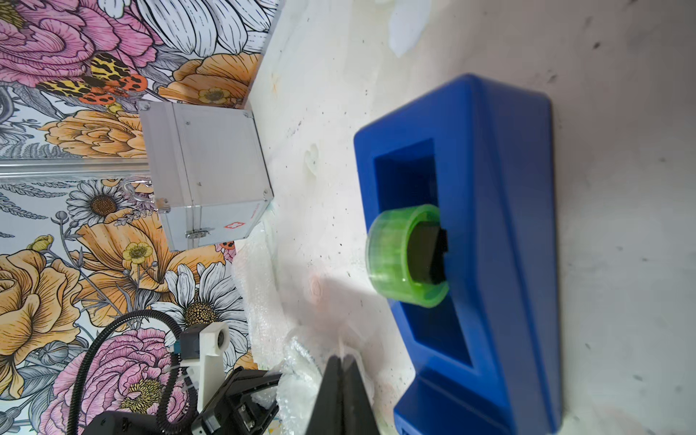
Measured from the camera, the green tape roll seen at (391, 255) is 10 cm away.
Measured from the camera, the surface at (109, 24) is 31 cm away.
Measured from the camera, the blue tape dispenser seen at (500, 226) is 9 cm away.
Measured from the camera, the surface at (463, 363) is 11 cm away.
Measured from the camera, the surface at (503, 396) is 10 cm away.
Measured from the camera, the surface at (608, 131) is 10 cm away.
